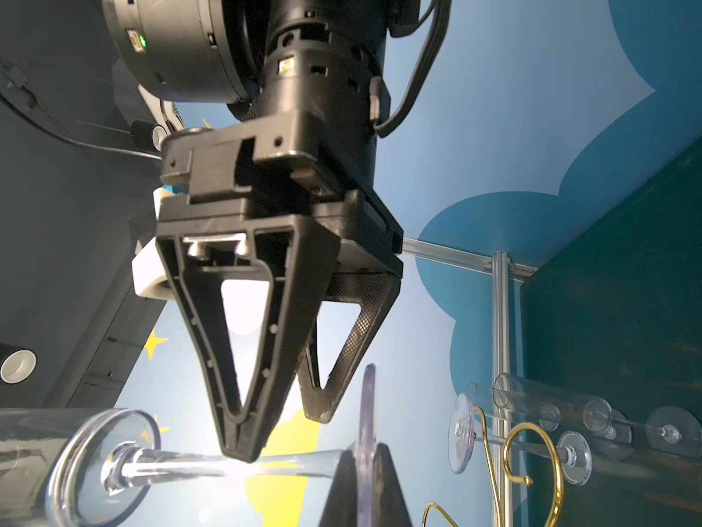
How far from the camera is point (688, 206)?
1.429ft

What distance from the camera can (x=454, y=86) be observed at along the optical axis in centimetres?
52.9

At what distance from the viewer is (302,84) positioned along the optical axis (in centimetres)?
11.4

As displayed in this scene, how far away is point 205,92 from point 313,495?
67.2 cm

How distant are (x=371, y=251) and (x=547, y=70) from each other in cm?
55.1

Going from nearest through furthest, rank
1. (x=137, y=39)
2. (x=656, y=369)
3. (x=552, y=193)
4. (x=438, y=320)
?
(x=137, y=39) → (x=656, y=369) → (x=552, y=193) → (x=438, y=320)

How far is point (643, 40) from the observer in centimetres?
43.2

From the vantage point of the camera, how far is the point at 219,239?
3.93 inches

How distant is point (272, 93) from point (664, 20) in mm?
586

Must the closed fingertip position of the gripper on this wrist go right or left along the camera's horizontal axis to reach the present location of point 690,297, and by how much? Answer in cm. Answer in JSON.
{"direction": "right", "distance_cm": 47.2}

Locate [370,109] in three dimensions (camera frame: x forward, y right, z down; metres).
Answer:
(0.124, 0.008, -0.057)

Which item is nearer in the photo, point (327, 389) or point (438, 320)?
point (327, 389)

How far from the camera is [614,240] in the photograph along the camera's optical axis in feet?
1.804

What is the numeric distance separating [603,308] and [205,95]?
678 mm

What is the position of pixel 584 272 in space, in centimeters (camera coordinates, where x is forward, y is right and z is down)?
(59.9, 48.6, 2.0)

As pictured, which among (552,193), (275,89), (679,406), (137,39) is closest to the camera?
(275,89)

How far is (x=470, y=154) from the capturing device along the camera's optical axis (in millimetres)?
620

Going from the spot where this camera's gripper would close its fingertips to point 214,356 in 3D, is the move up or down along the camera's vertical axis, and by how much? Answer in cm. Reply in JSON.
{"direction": "up", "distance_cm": 2.8}

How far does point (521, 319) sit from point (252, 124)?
0.864 m

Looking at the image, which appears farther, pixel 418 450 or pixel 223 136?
pixel 418 450

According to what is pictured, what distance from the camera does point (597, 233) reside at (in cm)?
59.5

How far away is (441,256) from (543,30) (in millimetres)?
507

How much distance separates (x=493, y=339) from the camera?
0.754 m

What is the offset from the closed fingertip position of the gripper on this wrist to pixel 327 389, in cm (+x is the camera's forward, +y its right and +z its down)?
(4.8, -1.3, -0.3)

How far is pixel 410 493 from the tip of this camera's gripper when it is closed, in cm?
65.1

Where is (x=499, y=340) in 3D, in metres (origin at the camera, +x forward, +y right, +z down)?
(0.738, 0.384, 0.189)

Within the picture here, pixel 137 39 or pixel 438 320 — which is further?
pixel 438 320
